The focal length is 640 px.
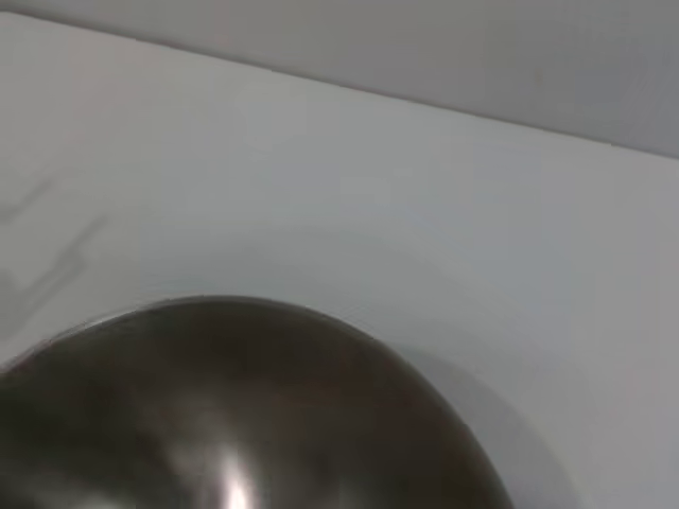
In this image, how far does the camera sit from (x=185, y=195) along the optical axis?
0.39m

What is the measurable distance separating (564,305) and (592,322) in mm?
15

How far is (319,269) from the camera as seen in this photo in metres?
0.35

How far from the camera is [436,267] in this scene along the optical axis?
1.132ft

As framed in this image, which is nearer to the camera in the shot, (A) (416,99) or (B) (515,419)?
(B) (515,419)

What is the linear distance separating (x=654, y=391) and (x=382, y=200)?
0.557ft

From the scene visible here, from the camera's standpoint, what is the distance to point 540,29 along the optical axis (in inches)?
14.22

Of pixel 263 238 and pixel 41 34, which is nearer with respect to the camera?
pixel 263 238

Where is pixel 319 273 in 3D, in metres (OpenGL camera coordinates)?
(-0.015, -0.009, -0.346)

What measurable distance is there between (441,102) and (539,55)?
0.07 m

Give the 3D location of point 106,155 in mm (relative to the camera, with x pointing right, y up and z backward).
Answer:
(-156, 66, -421)

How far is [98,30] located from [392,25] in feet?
0.86

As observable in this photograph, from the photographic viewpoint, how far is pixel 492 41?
377 mm

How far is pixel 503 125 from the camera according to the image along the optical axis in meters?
0.41

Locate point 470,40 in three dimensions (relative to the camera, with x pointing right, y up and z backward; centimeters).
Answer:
(7.3, 12.7, -38.2)

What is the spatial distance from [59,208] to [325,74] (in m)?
0.19

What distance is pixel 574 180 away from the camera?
0.37 m

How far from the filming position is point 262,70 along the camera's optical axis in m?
0.46

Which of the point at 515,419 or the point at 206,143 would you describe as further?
the point at 206,143

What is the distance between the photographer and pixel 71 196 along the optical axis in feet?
1.31

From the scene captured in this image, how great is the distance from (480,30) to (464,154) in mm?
71
